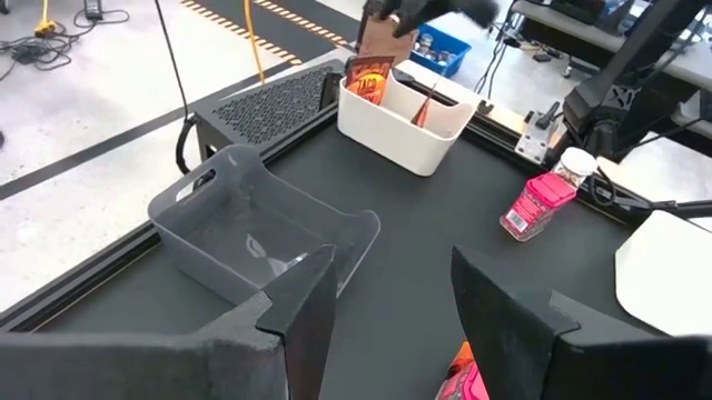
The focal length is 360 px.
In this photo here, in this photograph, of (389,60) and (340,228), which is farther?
(389,60)

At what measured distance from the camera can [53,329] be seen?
12.56 inches

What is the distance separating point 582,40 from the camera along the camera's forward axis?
834mm

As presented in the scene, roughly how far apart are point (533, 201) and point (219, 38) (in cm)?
262.8

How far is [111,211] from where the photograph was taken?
1381mm

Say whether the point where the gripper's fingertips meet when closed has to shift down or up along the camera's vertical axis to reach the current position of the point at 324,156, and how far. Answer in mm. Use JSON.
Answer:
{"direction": "up", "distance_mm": 92}

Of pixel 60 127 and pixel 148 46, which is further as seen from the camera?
pixel 148 46

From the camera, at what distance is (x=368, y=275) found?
0.429 metres

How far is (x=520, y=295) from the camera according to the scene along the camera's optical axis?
72 millimetres

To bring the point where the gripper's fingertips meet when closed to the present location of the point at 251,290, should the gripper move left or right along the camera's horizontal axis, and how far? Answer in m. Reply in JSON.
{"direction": "left", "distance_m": 0.102}

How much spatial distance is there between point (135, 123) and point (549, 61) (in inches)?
138.46

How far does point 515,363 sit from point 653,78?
3.264ft

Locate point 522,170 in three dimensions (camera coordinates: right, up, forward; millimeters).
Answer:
(289, 59, 637)

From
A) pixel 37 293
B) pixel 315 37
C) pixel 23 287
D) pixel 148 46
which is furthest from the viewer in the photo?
pixel 315 37

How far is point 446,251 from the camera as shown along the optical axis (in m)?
0.478

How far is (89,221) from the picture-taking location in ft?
4.386

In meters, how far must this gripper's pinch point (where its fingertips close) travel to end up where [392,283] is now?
0.328

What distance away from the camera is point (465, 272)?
9.2cm

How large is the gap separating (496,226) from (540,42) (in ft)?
2.040

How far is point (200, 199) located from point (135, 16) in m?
2.780

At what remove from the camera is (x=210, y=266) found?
31.7 centimetres

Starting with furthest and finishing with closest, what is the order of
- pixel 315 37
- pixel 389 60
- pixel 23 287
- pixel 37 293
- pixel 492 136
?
pixel 315 37 → pixel 23 287 → pixel 492 136 → pixel 389 60 → pixel 37 293

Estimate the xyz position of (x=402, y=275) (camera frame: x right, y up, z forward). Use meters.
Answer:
(0.052, -0.087, 0.439)

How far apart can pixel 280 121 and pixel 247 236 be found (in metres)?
0.670

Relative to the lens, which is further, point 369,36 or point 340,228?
point 369,36

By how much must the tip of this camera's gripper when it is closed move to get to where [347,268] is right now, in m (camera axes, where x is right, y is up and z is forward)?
(-0.023, -0.052, 0.287)

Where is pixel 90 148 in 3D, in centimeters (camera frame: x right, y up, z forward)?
(-118.8, 24.6, 158.1)
